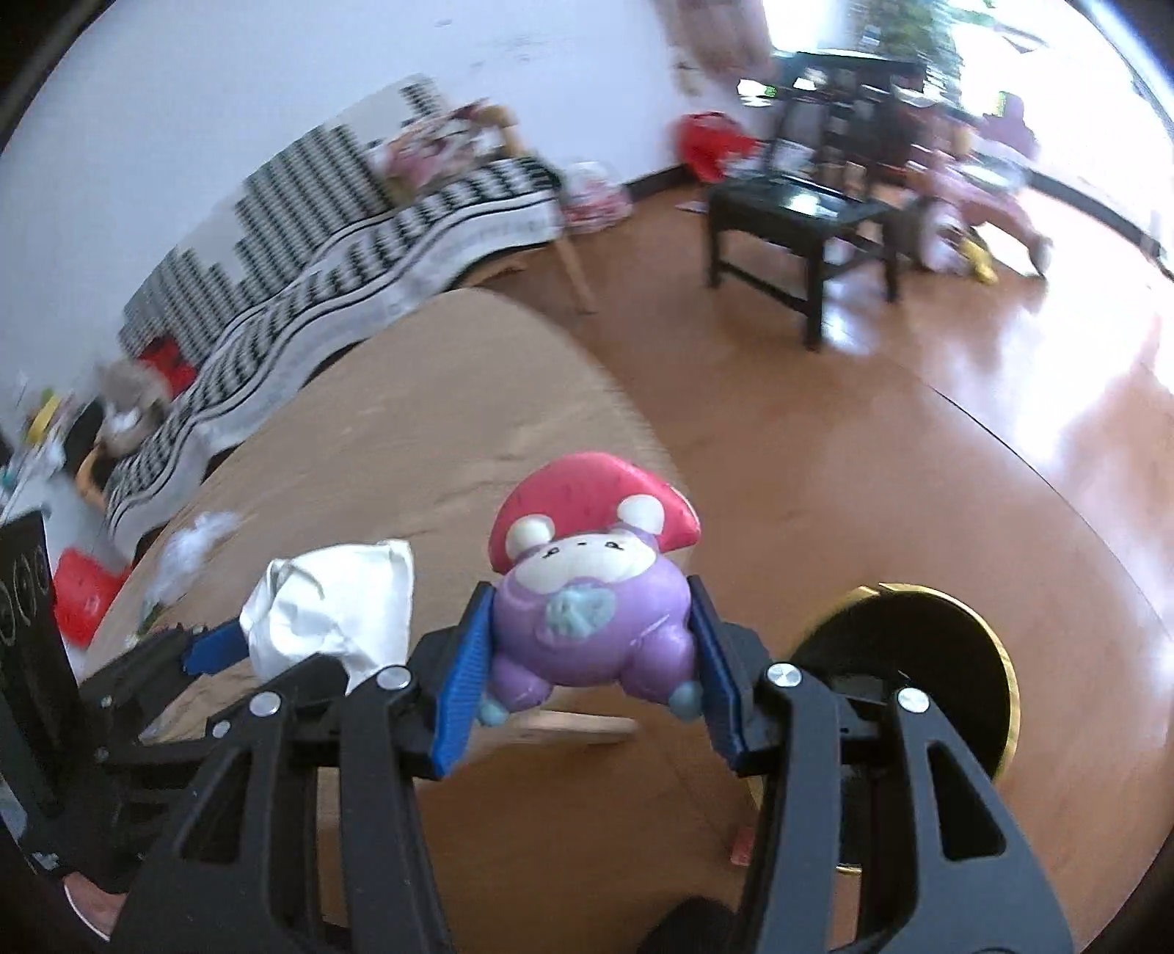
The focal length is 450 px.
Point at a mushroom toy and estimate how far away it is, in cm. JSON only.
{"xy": [593, 601], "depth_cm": 9.5}
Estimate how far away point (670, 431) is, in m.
0.849
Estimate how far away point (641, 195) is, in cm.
173.6
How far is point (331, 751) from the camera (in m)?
0.061
